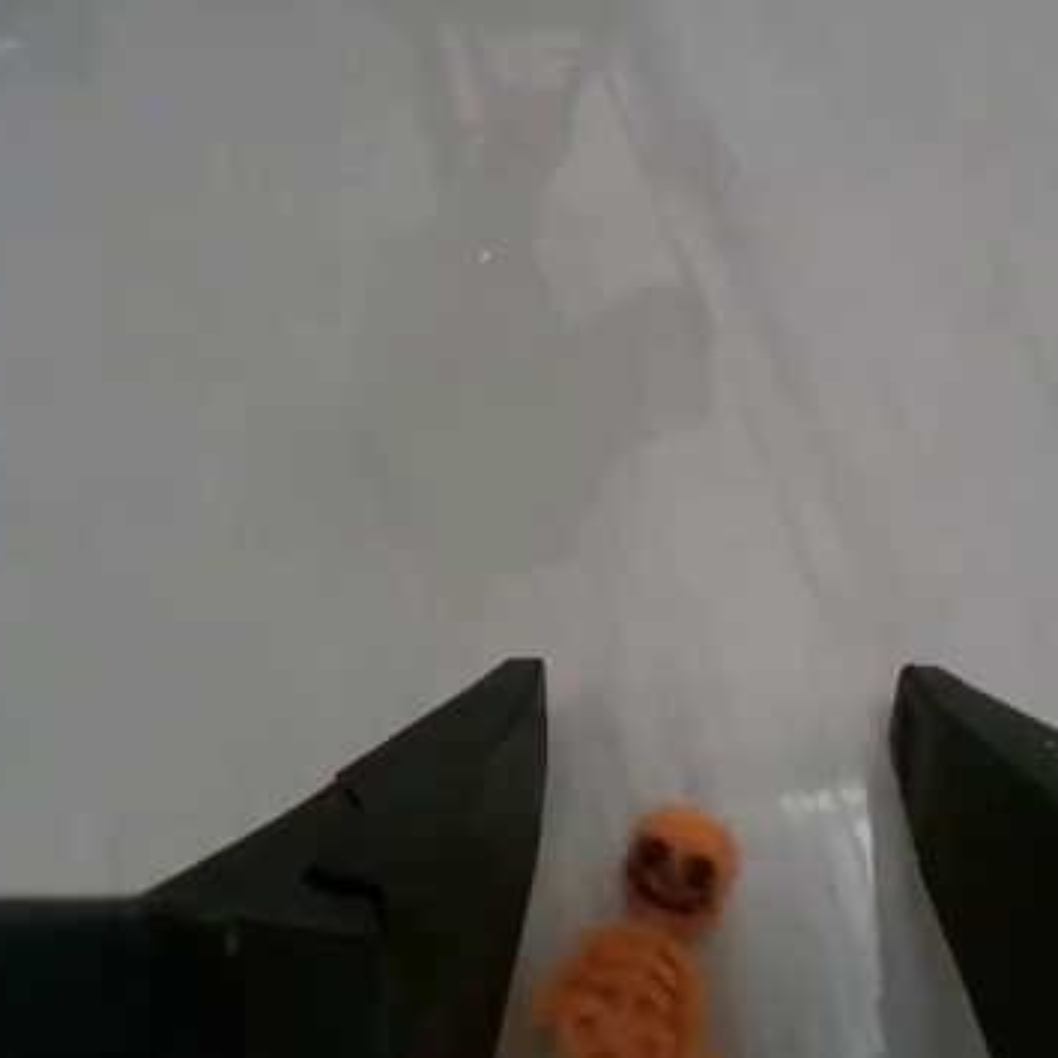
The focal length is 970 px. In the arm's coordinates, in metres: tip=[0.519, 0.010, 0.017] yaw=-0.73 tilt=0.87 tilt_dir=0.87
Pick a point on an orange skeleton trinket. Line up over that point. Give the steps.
Orange skeleton trinket: pixel (635, 954)
Spot straight below the gripper: (736, 706)
Gap right in the image ≈ -0.011 m
Gap up in the image ≈ -0.027 m
Image right, in the arm's axes = (cos(yaw), sin(yaw)) = (cos(-0.73), sin(-0.73)) = (0.745, -0.667)
Image up, in the arm's axes = (-sin(yaw), cos(yaw)) = (0.667, 0.745)
Move = gap right · image right + gap up · image up = -0.011 · (0.745, -0.667) + (-0.027) · (0.667, 0.745) = (-0.026, -0.013) m
Goal = tip + move = (0.519, 0.010) + (-0.026, -0.013) = (0.493, -0.003) m
Distance to move = √((-0.026)² + (-0.013)²) = 0.029 m
Lined up already (within 0.02 m)? 0.029 ≥ 0.02, so no
